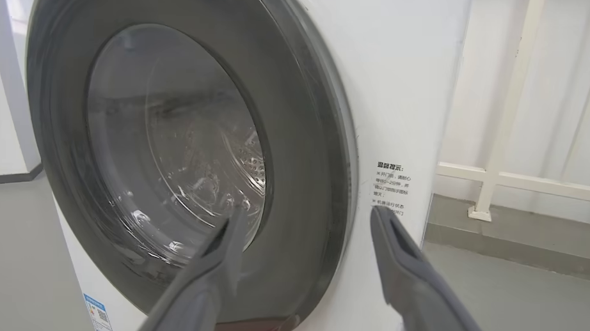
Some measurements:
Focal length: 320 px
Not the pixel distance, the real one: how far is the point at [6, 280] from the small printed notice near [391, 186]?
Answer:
1105 millimetres
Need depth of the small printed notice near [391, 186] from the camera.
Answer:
281 millimetres
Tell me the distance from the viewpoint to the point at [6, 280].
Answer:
847 millimetres
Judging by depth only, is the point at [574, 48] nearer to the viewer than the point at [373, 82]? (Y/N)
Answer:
N
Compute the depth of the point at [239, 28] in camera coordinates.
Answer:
268 millimetres
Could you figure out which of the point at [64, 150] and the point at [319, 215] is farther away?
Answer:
The point at [64, 150]
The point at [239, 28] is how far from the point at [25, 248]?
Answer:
1174 millimetres
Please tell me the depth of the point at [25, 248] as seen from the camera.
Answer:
997 millimetres
